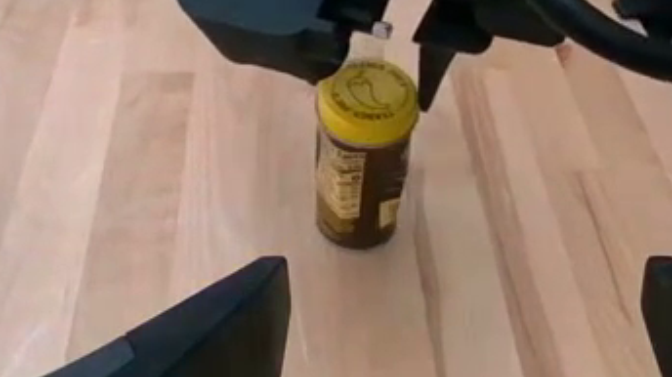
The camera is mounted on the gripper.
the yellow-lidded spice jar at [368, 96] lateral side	Left.
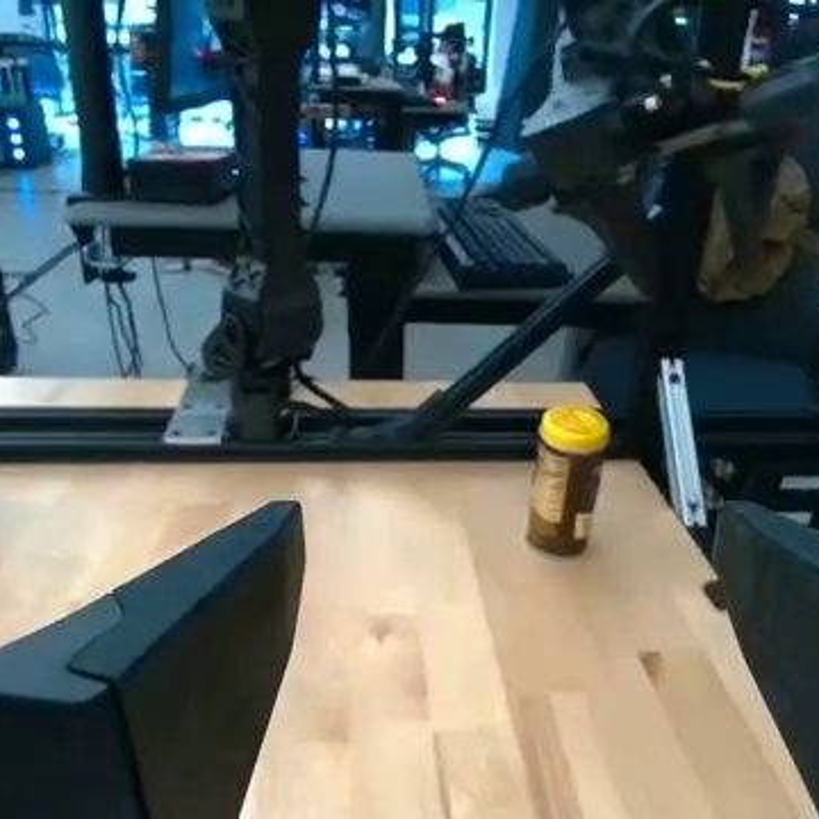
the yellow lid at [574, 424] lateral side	Right.
